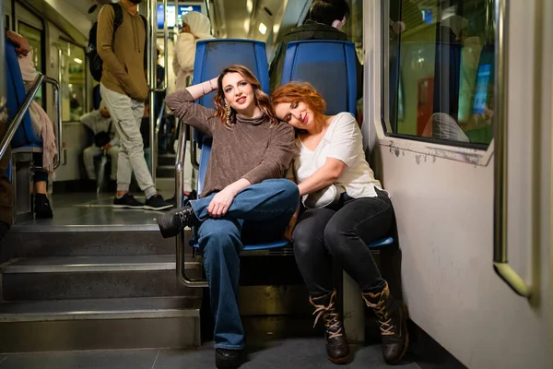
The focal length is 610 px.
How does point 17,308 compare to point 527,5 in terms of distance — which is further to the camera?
point 17,308

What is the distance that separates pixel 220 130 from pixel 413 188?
96 centimetres

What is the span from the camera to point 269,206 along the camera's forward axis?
262 centimetres

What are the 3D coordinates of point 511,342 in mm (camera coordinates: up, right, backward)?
(-478, 709, -1845)

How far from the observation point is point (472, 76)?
237 cm

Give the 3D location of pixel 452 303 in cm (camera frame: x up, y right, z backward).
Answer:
(-45, 66, -230)

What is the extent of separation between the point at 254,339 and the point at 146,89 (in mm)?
2311

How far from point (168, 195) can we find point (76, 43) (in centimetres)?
329

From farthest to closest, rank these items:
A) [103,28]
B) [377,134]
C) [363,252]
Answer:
1. [103,28]
2. [377,134]
3. [363,252]

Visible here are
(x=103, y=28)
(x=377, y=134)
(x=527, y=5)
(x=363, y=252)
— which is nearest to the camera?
(x=527, y=5)

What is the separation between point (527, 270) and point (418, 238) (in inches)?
35.9

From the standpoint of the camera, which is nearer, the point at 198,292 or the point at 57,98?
the point at 198,292

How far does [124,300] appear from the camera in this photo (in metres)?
3.16

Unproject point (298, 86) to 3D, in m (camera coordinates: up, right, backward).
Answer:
(0.48, 0.11, -2.98)

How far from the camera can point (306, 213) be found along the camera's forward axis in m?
2.85

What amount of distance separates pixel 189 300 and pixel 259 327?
40cm

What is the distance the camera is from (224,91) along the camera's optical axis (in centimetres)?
295

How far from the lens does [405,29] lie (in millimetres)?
3049

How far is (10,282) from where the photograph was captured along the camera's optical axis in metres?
3.20

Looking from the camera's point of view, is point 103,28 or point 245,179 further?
point 103,28

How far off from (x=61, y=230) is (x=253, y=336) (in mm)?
1293

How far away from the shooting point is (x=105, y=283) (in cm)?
323

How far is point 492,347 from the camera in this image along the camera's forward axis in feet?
6.48
